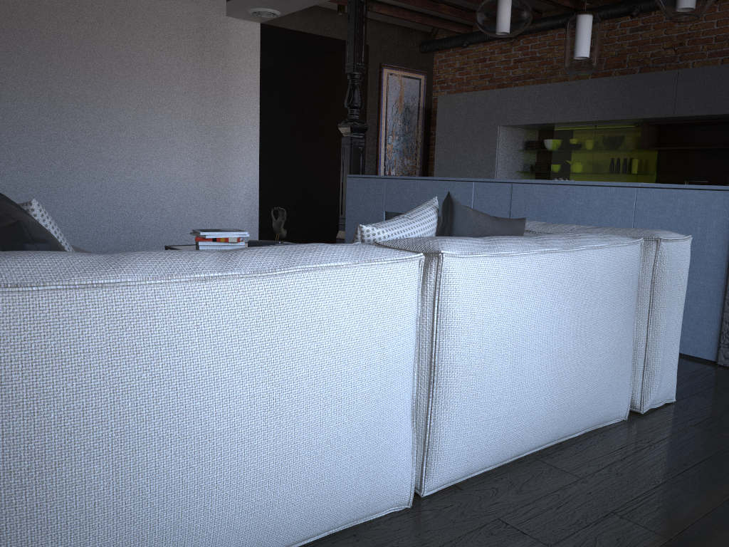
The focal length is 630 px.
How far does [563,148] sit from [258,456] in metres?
6.02

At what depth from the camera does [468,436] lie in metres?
1.67

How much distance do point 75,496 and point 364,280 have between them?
0.70 metres

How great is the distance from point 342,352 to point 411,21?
6663 millimetres

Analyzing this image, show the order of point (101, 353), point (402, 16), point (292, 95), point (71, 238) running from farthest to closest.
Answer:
point (292, 95)
point (402, 16)
point (71, 238)
point (101, 353)

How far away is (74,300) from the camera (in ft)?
3.38

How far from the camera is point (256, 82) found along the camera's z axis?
6.83m

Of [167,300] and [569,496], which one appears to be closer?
[167,300]

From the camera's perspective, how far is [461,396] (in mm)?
1635

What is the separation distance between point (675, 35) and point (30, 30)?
19.1ft

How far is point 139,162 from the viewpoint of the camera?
20.3 ft

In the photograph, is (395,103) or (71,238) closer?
(71,238)

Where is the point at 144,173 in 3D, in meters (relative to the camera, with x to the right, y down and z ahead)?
(-2.16, -1.03, 6.22)

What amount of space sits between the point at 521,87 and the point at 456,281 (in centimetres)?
547

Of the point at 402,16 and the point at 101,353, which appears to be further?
the point at 402,16

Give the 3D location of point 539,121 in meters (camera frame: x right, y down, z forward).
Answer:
(1.76, -1.57, 6.36)

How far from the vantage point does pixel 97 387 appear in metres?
1.04

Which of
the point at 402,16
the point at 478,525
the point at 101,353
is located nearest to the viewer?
the point at 101,353

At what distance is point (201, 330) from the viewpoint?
1.16m

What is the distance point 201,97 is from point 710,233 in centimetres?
508

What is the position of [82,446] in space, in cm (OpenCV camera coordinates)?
(-46, 28, 103)

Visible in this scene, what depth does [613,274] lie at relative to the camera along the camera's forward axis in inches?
80.6

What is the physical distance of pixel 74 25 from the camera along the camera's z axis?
5.64 m
